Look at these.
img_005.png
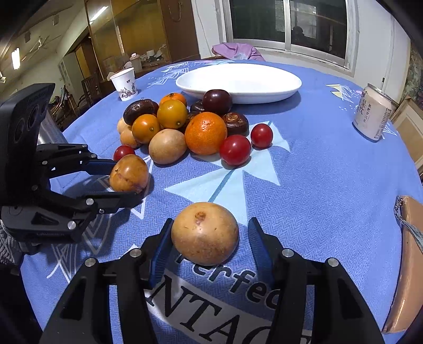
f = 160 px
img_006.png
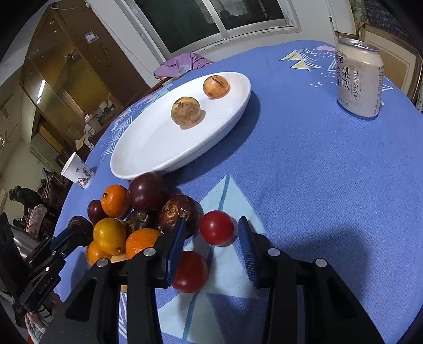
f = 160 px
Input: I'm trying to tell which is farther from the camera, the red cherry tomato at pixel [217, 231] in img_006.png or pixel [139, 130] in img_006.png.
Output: pixel [139, 130] in img_006.png
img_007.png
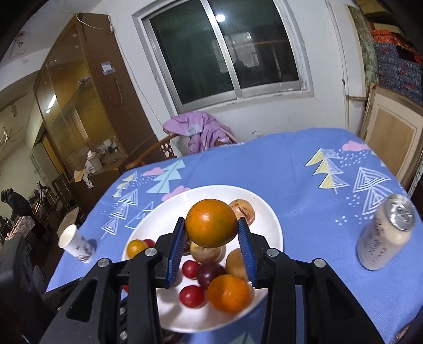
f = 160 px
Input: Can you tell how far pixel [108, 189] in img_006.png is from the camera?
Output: 182 millimeters
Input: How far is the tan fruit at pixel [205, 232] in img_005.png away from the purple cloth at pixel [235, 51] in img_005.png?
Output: 1239 millimeters
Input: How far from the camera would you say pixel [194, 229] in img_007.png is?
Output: 106 millimeters
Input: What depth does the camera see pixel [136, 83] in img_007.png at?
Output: 1110 millimeters
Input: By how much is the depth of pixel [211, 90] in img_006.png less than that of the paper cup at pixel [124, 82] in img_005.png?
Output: 89 millimeters
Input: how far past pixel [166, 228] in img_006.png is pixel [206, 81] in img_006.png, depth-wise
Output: 104 millimeters
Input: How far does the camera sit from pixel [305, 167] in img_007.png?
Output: 314 millimeters
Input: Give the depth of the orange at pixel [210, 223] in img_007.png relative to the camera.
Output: 103 millimeters
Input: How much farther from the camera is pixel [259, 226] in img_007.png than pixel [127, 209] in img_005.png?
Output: 86 millimeters
